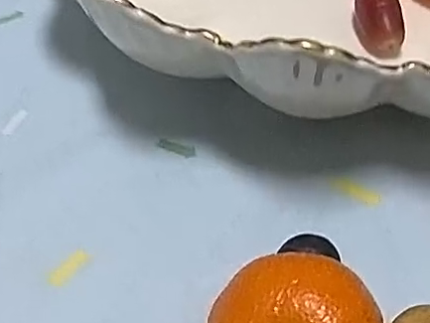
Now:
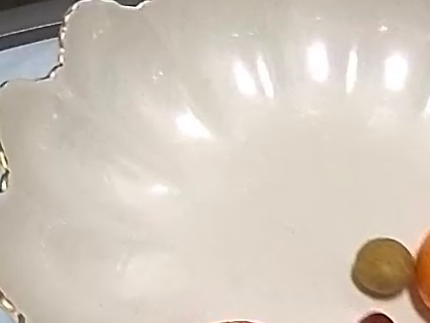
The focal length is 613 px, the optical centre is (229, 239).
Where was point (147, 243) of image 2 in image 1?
out of view
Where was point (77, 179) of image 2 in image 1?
out of view
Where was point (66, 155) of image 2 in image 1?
out of view
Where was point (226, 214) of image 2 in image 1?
out of view
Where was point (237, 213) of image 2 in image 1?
out of view
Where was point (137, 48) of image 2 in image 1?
out of view
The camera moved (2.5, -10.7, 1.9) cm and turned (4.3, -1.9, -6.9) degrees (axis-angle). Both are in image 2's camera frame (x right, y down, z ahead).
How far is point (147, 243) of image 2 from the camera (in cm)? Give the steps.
In image 1: out of view, so can't triangulate
Depth ~ 25.4 cm
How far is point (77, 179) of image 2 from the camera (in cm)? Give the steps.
In image 1: out of view, so can't triangulate
Depth ~ 24.2 cm
